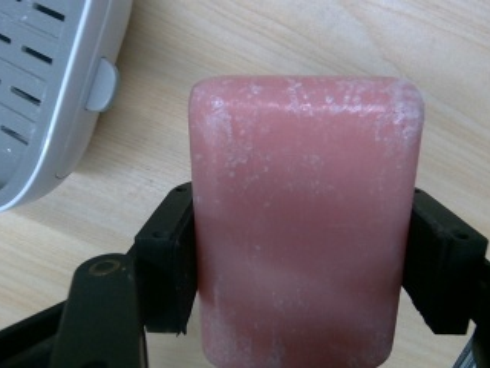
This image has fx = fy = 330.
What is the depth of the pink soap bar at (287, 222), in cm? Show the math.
Physical span ≈ 4.9 cm
Endpoints: (195, 222), (408, 222)
Span in the image = 408 − 195 = 213 px
Depth = focal length × physical span / span in the image = 330 × 4.9 / 213 = 7.6 cm
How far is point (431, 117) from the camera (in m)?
0.165
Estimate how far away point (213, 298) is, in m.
0.082
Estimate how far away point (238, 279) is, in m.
0.079
